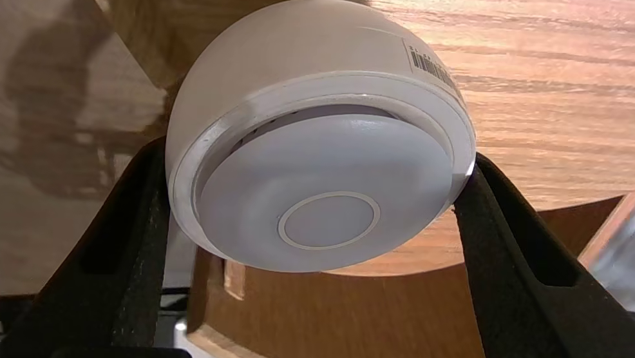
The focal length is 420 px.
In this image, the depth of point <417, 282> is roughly 430 millimeters.
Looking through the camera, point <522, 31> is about 183 millimeters away.
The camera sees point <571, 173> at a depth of 231 millimeters.
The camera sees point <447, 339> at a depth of 380 millimeters.
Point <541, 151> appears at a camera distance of 222 millimeters.
